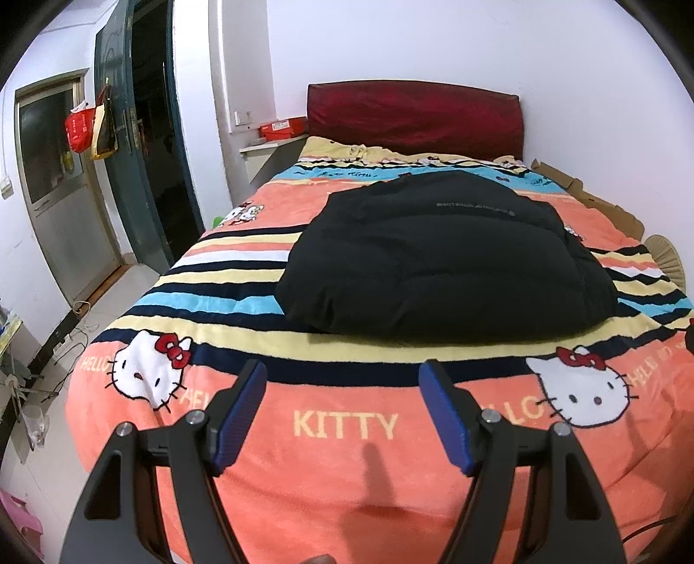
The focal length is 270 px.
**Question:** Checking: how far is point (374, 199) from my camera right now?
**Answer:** around 39.5 cm

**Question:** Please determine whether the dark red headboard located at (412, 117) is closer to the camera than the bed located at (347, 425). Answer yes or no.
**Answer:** no

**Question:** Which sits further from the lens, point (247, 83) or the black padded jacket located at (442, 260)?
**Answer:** point (247, 83)

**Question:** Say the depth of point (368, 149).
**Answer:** around 148.6 cm

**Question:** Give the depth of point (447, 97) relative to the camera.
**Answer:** around 128.6 cm

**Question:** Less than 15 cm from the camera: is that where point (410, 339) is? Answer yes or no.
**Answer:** no

